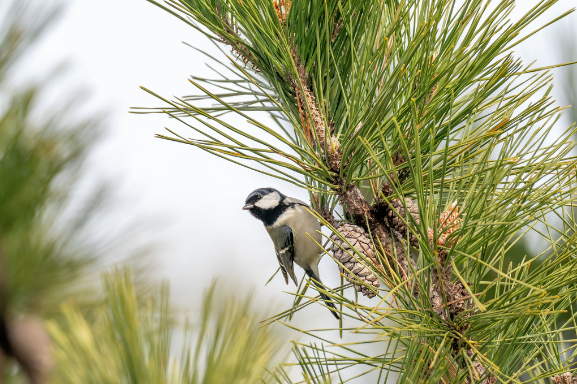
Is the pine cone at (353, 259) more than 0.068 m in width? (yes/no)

no

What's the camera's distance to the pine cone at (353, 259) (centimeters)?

In this image, the depth of the pine cone at (353, 259) is roughly 53.5 cm.

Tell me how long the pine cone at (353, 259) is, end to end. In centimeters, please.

A ruler laid along the pine cone at (353, 259) would read about 5.9 cm.

